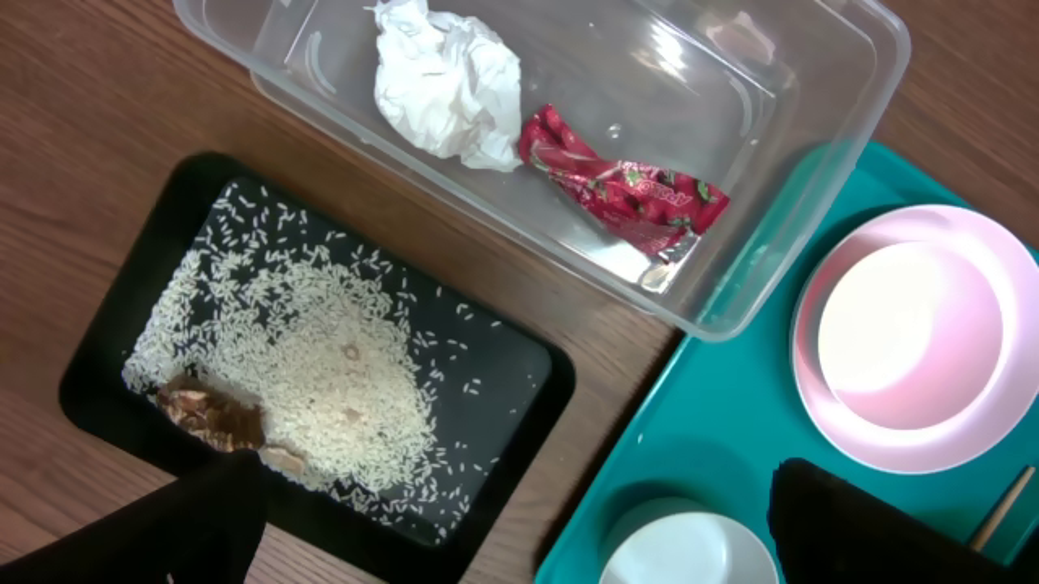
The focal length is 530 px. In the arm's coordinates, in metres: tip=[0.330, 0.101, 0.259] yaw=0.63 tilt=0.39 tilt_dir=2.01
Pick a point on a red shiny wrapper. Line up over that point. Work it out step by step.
Red shiny wrapper: at (651, 203)
Spot straight below the gripper: (488, 314)
Gap right in the picture ≈ 0.093 m
Gap up in the picture ≈ 0.071 m
Picture right, in the arm's axes = (cos(yaw), sin(yaw)) = (cos(0.63), sin(0.63)) = (0.808, 0.589)
Picture up, in the arm's axes = (-sin(yaw), cos(yaw)) = (-0.589, 0.808)
Move = gap right × picture right + gap up × picture up = 0.093 × (0.808, 0.589) + 0.071 × (-0.589, 0.808) = (0.033, 0.112) m
Target = tip + move = (0.330, 0.101) + (0.033, 0.112) = (0.363, 0.213) m
Distance to move = √(0.033² + 0.112²) = 0.117 m
Lined up before moving (within 0.02 m)? 0.117 ≥ 0.02, so no
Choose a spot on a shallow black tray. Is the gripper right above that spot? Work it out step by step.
Shallow black tray: at (504, 422)
Spot straight below the gripper: (488, 314)
Gap right in the picture ≈ 0.011 m
Gap up in the picture ≈ -0.075 m
Picture right, in the arm's axes = (cos(yaw), sin(yaw)) = (cos(0.63), sin(0.63)) = (0.808, 0.589)
Picture up, in the arm's axes = (-sin(yaw), cos(yaw)) = (-0.589, 0.808)
Move = gap right × picture right + gap up × picture up = 0.011 × (0.808, 0.589) + (-0.075) × (-0.589, 0.808) = (0.053, -0.054) m
Target = tip + move = (0.330, 0.101) + (0.053, -0.054) = (0.383, 0.047) m
Distance to move = √(0.053² + (-0.054)²) = 0.076 m
Lined up (within 0.02 m)? 0.076 ≥ 0.02, so no
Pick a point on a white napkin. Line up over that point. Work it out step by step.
White napkin: at (448, 65)
Spot straight below the gripper: (488, 314)
Gap right in the picture ≈ -0.026 m
Gap up in the picture ≈ 0.150 m
Picture right, in the arm's axes = (cos(yaw), sin(yaw)) = (cos(0.63), sin(0.63)) = (0.808, 0.589)
Picture up, in the arm's axes = (-sin(yaw), cos(yaw)) = (-0.589, 0.808)
Move = gap right × picture right + gap up × picture up = -0.026 × (0.808, 0.589) + 0.150 × (-0.589, 0.808) = (-0.109, 0.106) m
Target = tip + move = (0.330, 0.101) + (-0.109, 0.106) = (0.221, 0.207) m
Distance to move = √((-0.109)² + 0.106²) = 0.152 m
Lined up before moving (within 0.02 m)? 0.152 ≥ 0.02, so no
